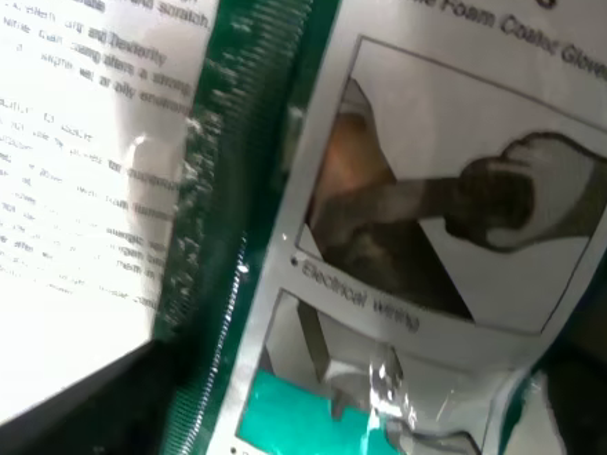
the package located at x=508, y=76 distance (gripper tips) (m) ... 0.06
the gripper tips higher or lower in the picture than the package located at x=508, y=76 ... lower
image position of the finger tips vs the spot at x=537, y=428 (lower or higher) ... higher
